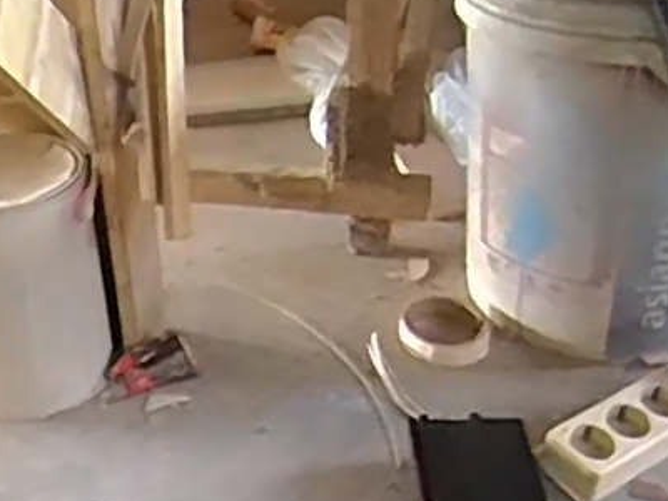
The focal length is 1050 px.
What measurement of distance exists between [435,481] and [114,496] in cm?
27.5

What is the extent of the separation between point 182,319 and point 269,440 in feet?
0.84

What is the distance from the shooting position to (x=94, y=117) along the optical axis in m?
0.93

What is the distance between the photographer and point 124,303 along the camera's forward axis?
40.75 inches

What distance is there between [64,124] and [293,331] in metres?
0.38

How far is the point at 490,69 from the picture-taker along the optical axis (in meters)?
1.01

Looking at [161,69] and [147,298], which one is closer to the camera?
[161,69]

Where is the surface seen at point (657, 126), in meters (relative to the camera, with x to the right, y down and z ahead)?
(0.271, -0.107, 0.943)

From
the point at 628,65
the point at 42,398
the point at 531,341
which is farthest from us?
the point at 531,341

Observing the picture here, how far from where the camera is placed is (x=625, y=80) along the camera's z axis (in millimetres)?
925

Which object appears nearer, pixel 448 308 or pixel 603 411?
pixel 603 411

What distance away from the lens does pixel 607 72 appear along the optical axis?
36.52 inches

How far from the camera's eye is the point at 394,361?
109.0 cm

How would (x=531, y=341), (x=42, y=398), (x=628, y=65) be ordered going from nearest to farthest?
(x=628, y=65), (x=42, y=398), (x=531, y=341)

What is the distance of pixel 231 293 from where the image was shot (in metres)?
1.16

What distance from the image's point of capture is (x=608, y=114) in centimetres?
96.3

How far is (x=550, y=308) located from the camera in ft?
3.56

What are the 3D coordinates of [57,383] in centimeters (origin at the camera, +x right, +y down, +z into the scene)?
(-26.9, 13.0, 100.9)

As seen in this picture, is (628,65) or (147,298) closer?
(628,65)

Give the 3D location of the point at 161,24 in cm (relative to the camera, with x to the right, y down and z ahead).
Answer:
(-15.5, -20.4, 92.9)

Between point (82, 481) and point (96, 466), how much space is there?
0.064 ft

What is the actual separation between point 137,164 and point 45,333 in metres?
0.18

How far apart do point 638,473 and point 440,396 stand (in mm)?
187
